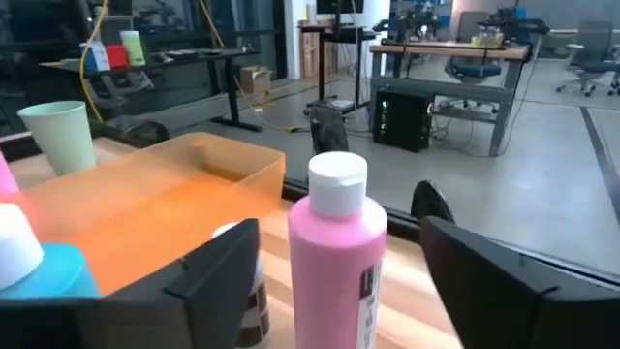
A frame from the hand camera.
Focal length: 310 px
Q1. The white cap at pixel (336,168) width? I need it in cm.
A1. approximately 2.5 cm

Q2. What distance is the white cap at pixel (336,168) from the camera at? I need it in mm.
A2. approximately 141 mm

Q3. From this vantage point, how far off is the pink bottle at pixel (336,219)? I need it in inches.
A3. approximately 5.6 in

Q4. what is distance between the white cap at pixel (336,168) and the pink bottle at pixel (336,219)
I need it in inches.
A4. approximately 0.9 in

